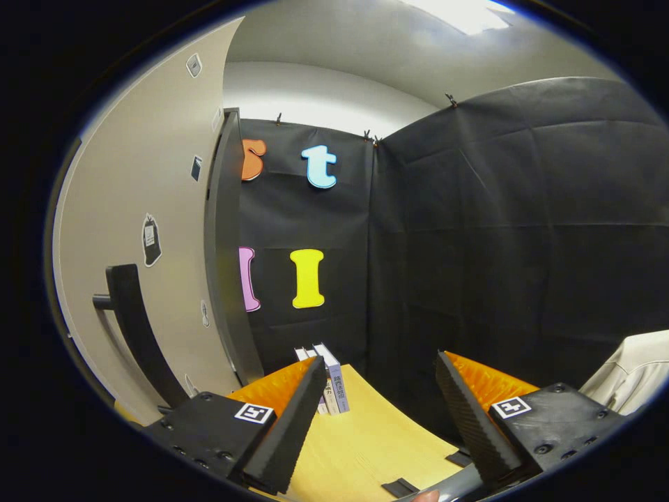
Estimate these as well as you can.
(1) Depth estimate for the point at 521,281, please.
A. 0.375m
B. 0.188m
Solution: A. 0.375m
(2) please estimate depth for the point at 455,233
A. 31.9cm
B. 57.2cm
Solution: B. 57.2cm
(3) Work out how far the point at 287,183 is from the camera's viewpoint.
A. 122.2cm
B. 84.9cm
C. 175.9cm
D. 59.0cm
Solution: B. 84.9cm
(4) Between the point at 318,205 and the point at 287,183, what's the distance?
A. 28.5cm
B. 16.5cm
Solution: B. 16.5cm
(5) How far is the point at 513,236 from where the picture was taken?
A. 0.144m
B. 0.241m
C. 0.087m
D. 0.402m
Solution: D. 0.402m
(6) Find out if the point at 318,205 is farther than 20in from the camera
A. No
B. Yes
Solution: B. Yes
